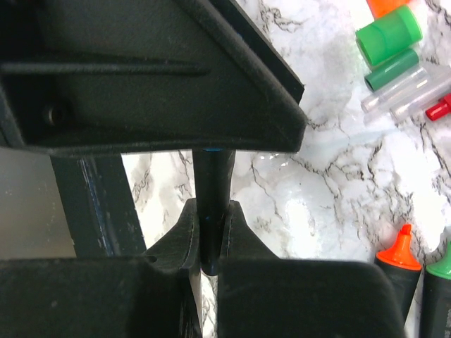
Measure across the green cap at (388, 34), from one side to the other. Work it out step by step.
Physical span ≈ 2.6 cm
Edges: (379, 18), (399, 52)
Apparent span = √((399 - 379)² + (52 - 18)²) = 39 px
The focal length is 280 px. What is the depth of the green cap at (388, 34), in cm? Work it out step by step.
Distance = focal length × physical span / apparent span = 280 × 2.6 / 39 = 18.7 cm
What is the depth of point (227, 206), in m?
0.115
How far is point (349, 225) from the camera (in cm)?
20.7
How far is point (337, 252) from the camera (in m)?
0.213
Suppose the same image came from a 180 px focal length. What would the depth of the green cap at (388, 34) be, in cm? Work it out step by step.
Distance = focal length × physical span / apparent span = 180 × 2.6 / 39 = 12.0 cm
